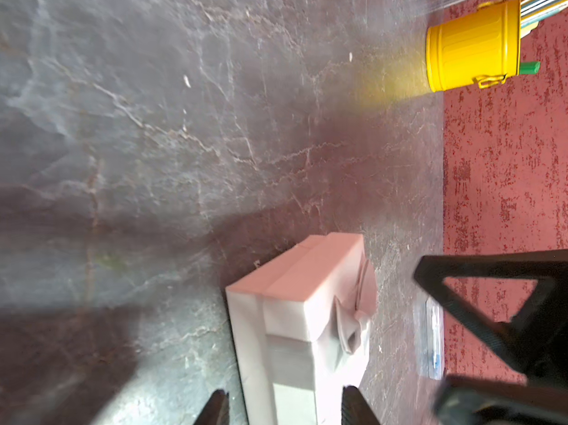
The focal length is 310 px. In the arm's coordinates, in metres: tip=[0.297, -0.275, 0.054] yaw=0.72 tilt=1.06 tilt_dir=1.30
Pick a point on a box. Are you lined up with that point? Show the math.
Box: at (302, 305)
Where the gripper would land if lowered straight down: (193, 370)
Offset right in the picture ≈ 0.013 m
Offset up in the picture ≈ 0.026 m
Picture right, in the arm's axes = (cos(yaw), sin(yaw)) = (cos(0.72), sin(0.72)) = (0.752, 0.659)
Picture up, in the arm's axes = (-sin(yaw), cos(yaw)) = (-0.659, 0.752)
Move = offset right * picture right + offset up * picture up = 0.013 * (0.752, 0.659) + 0.026 * (-0.659, 0.752) = (-0.007, 0.028) m
Goal = tip + move = (0.297, -0.275) + (-0.007, 0.028) = (0.290, -0.247) m
Distance to move = sqrt((-0.007)^2 + 0.028^2) = 0.029 m
Lined up (within 0.02 m)? 0.029 >= 0.02, so no
